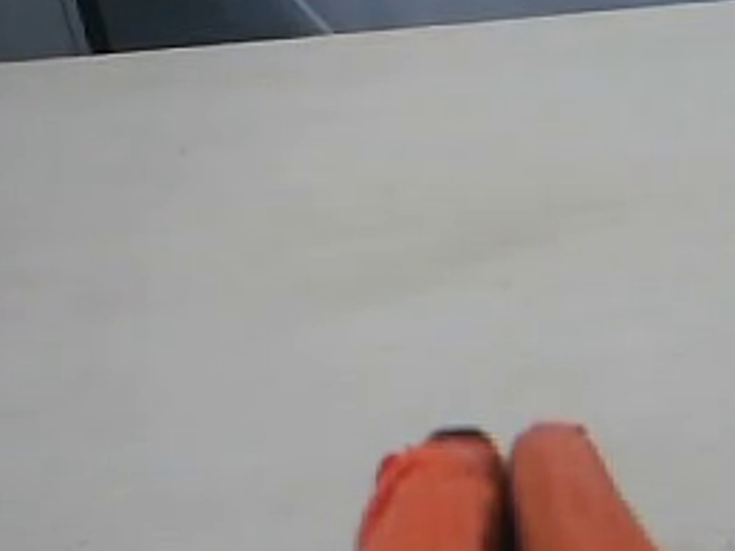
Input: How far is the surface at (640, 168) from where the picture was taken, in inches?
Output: 21.7 inches
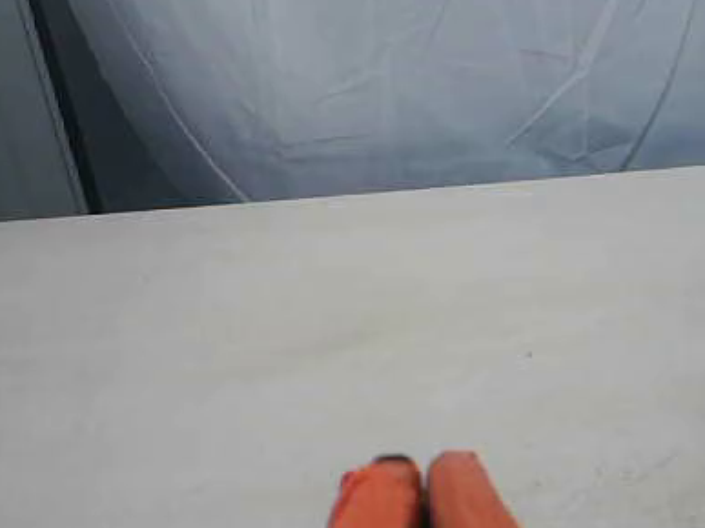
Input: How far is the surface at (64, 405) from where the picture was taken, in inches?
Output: 19.5 inches
